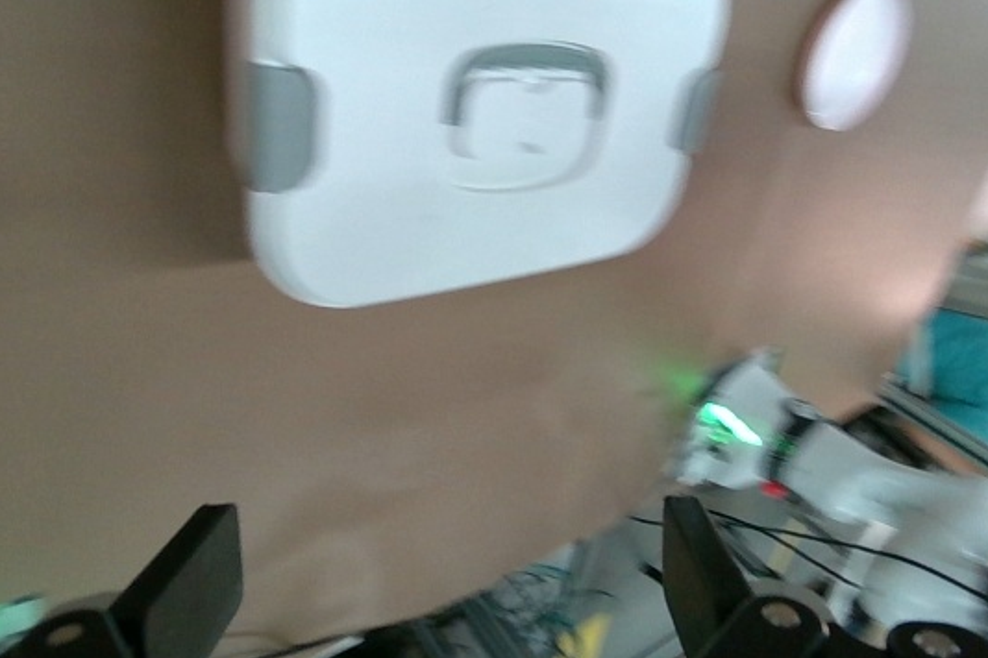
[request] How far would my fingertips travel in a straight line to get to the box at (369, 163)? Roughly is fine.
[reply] Roughly 27 cm
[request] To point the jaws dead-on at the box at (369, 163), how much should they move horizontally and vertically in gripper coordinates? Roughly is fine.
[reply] Left: 6 cm; up: 9 cm
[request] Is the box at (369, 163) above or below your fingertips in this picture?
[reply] Above
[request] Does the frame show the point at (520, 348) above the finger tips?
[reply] Yes
